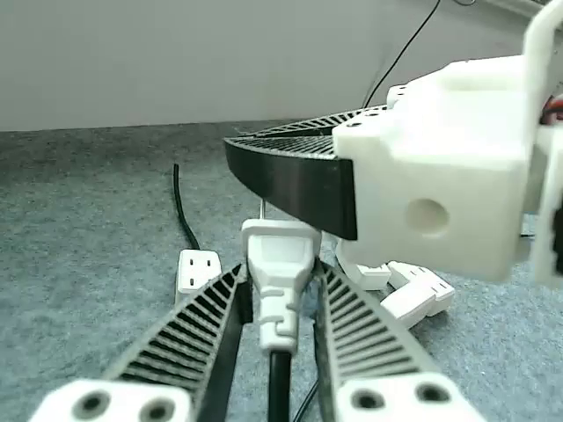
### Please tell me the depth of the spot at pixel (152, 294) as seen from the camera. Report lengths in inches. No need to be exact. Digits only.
11

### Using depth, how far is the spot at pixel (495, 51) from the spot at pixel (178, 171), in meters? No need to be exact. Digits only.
0.73

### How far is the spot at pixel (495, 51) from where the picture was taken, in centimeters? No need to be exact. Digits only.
82

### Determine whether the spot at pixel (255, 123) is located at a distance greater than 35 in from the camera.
No

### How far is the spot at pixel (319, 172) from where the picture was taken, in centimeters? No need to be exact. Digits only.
11

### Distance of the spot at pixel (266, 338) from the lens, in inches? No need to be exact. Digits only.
4

